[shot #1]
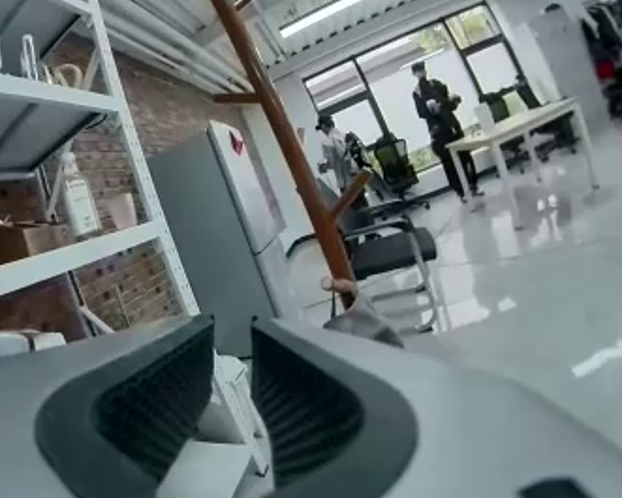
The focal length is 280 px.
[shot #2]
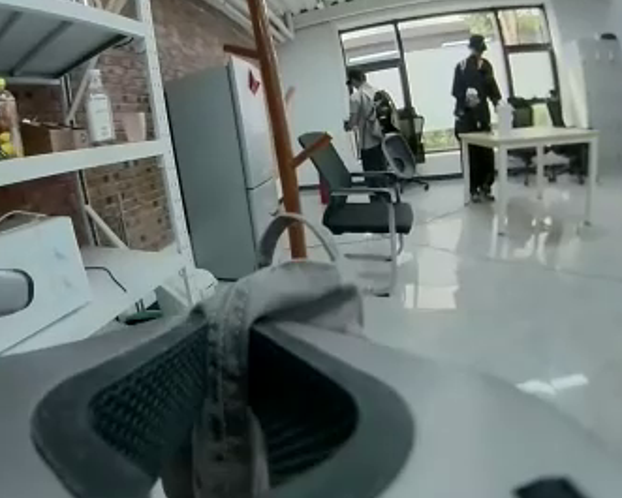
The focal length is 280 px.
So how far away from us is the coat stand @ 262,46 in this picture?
about 0.42m

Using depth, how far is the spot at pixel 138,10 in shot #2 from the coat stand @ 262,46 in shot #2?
about 0.67m

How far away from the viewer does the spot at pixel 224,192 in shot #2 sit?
about 1.74m

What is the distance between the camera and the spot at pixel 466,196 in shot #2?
about 3.07m

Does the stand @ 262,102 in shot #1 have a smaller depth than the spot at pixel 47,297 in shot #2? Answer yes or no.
yes

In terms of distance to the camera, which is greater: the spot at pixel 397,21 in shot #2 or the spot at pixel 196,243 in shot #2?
the spot at pixel 397,21 in shot #2

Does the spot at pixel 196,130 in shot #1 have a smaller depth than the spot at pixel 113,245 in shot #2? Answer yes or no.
no

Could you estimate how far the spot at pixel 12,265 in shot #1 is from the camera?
about 0.33m

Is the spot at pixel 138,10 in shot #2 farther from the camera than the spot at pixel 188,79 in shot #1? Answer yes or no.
no

